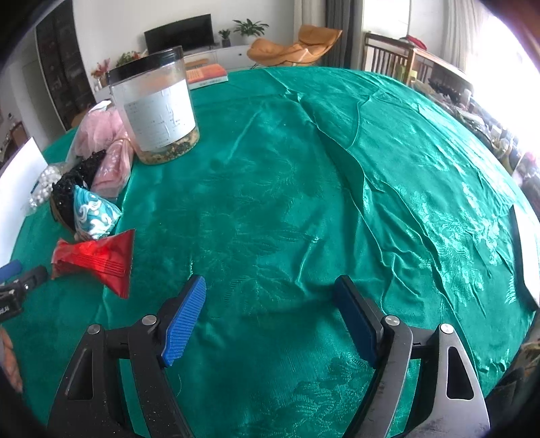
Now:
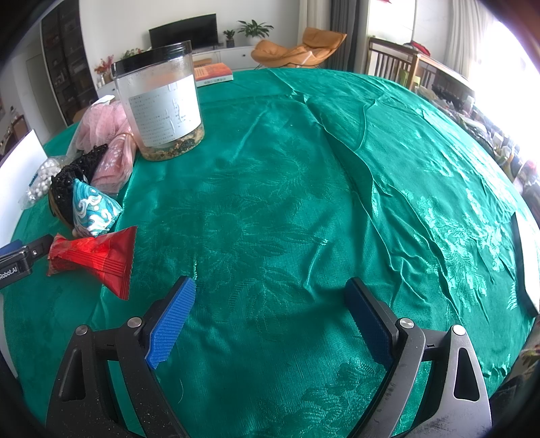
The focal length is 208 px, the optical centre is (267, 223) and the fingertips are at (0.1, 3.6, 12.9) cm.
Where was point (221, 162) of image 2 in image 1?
[216, 164]
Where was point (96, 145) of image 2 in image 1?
[94, 151]
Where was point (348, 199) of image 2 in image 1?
[340, 196]
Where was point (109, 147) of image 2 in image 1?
[107, 153]
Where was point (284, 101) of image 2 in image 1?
[277, 101]
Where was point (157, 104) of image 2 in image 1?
[151, 110]
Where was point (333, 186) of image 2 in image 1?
[324, 184]
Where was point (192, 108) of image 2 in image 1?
[186, 112]
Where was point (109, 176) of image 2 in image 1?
[108, 181]
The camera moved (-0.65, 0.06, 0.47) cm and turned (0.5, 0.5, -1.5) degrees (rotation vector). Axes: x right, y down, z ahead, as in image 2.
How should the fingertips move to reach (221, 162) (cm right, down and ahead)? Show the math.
Match in image 1: (216, 164)
Lens distortion: small
Without the rotation = (216, 164) rotated by (-0.5, -0.5, 1.5) degrees = (216, 164)
Disparity in x = 216 - 221 = -5 px, too small to triangulate
Estimated depth: about 18.8 cm
Right of the camera: about -4.3 cm
Down from the camera: about -5.8 cm
Offset = (right, down, depth) - fingertips = (-4.3, -5.8, 18.8) - (0.1, 3.6, 12.9) = (-4.4, -9.4, 5.9) cm
Would the fingertips close on that exact spot? no
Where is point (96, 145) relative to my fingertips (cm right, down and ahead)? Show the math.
Match in image 1: (94, 151)
Lens distortion: too large to triangulate
Estimated depth: about 18.1 cm
Right of the camera: about -21.4 cm
Down from the camera: about -9.9 cm
Offset = (right, down, depth) - fingertips = (-21.4, -9.9, 18.1) - (0.1, 3.6, 12.9) = (-21.5, -13.5, 5.2) cm
Would the fingertips close on that exact spot? no
